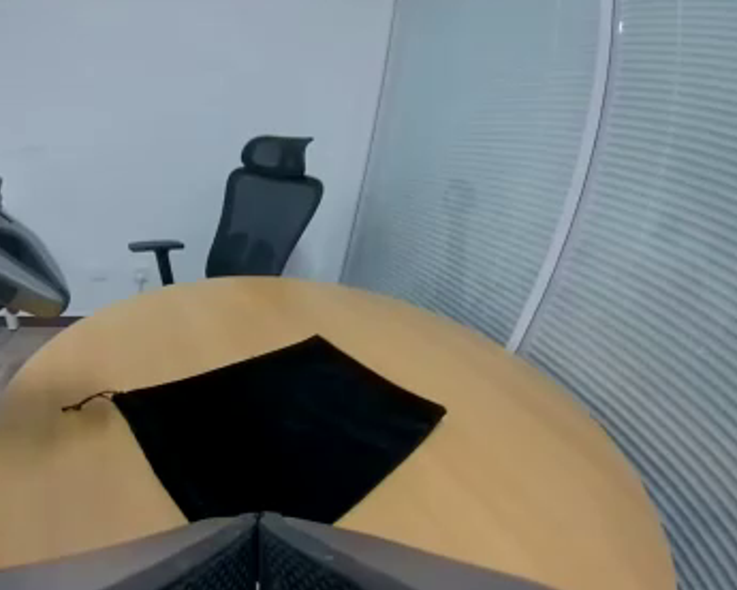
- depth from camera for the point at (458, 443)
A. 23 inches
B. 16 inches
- B
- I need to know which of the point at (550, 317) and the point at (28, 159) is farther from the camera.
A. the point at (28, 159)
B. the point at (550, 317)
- A
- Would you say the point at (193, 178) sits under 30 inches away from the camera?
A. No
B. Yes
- A
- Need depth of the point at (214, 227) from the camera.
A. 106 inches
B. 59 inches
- B
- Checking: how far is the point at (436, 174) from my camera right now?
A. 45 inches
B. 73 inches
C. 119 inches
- A
